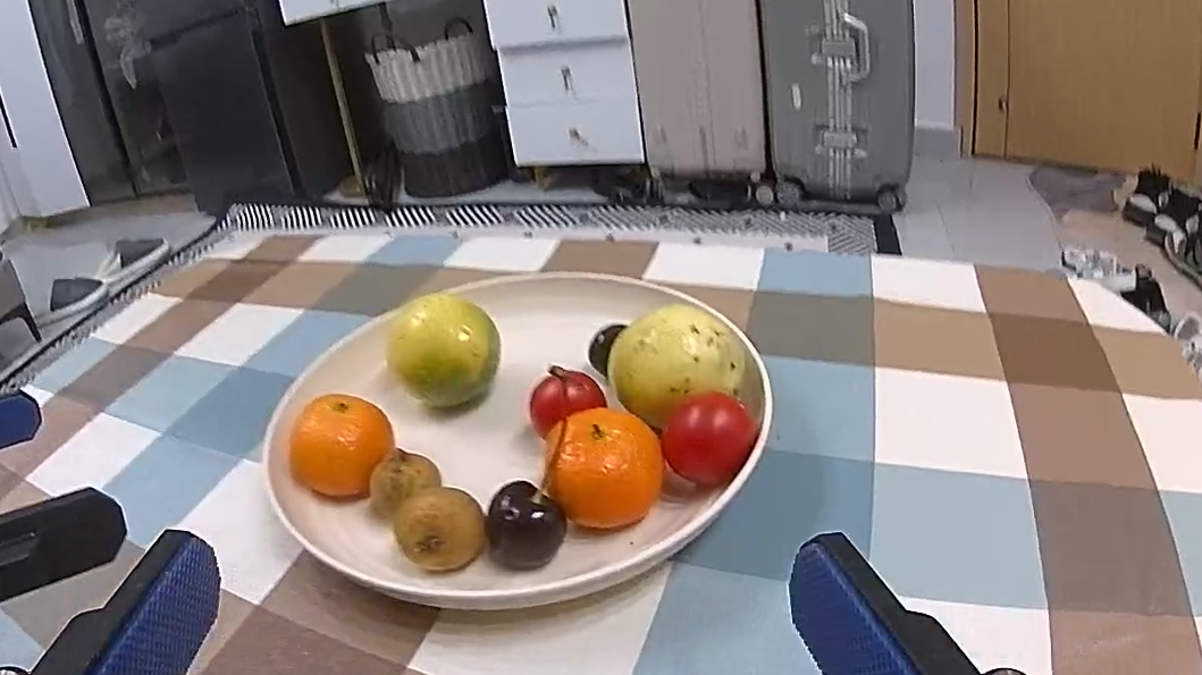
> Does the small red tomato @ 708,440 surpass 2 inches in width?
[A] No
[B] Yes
[A]
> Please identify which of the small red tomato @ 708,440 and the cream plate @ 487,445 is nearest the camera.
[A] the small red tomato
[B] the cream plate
[A]
